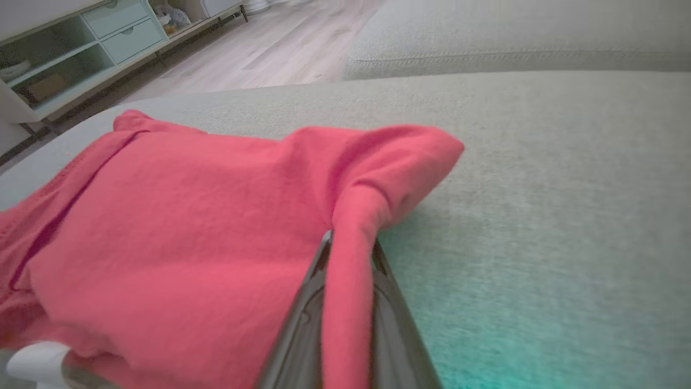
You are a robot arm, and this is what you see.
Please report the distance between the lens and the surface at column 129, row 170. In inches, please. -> 4.6 in
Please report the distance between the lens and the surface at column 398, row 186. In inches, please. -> 3.6 in
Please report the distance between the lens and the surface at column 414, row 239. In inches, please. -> 4.6 in
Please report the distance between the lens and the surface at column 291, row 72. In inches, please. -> 53.5 in
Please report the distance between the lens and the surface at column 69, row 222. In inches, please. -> 4.3 in
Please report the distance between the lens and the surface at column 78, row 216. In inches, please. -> 4.3 in
